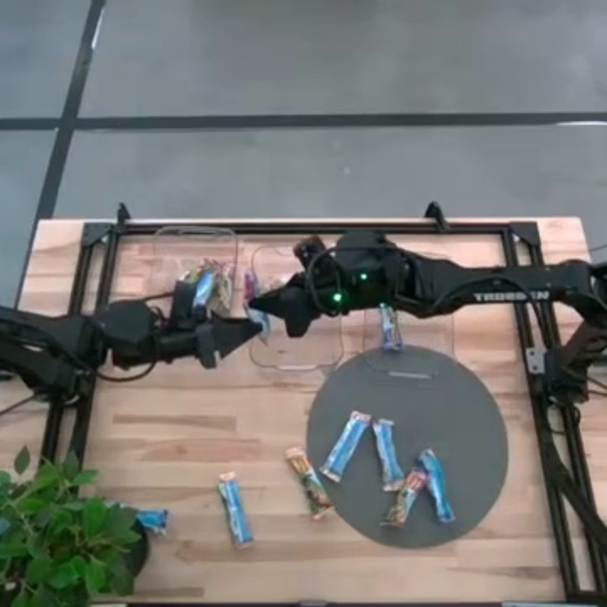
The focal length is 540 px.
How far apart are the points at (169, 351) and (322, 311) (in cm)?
22.6
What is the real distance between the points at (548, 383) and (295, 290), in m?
0.505
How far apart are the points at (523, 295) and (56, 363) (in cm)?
73.7
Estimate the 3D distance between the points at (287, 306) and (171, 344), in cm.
19.2
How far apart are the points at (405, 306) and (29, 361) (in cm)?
61.4
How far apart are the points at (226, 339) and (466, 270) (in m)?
0.346
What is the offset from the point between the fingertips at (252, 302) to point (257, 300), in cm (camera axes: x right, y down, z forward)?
0.9, -0.2, -1.5
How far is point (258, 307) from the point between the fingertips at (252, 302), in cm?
1.8
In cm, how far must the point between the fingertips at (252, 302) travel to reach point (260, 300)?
2.2
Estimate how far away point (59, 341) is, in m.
0.739
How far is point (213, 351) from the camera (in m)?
0.713
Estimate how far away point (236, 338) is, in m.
0.782
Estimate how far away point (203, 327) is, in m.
0.710
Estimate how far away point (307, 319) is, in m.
0.703
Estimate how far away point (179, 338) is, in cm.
76.6
